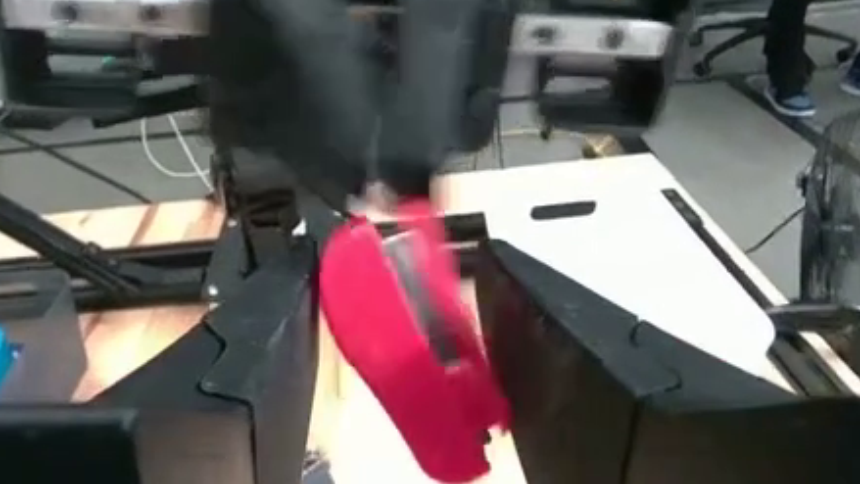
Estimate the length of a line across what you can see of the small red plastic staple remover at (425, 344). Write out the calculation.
Real size ≈ 1.9 cm
Endpoints: (356, 369), (474, 328)
Size in the image = sqrt((474 - 356)^2 + (369 - 328)^2) = 125 px
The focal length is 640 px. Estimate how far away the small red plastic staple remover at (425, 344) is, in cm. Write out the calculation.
Depth = focal length * real size / size in the image = 640 * 1.9 / 125 = 9.7 cm
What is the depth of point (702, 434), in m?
0.050
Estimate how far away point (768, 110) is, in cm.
249.5
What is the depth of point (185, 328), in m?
0.549
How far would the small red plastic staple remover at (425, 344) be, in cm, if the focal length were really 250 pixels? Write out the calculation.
Depth = focal length * real size / size in the image = 250 * 1.9 / 125 = 3.8 cm
